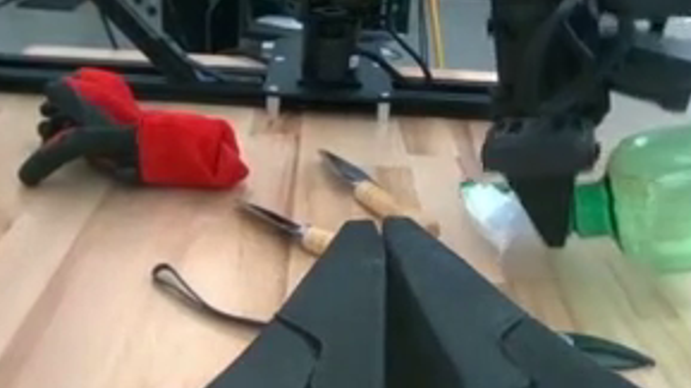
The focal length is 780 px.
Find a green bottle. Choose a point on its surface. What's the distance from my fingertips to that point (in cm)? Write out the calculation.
Where the fingertips would meet: at (379, 251), depth ≈ 10.9 cm
Green bottle: at (663, 199), depth ≈ 46.4 cm
Forward = object depth - fingertip depth = 46.4 - 10.9 = 35.5 cm
Right of the fingertips ≈ 20.6 cm
Down from the fingertips ≈ 3.0 cm
Total distance = sqrt(forward^2 + right^2 + down^2) = sqrt(35.5^2 + 20.6^2 + 3.0^2) = 41.2 cm
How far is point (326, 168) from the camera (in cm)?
62.5
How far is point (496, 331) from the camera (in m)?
0.071
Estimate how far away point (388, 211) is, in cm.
55.0
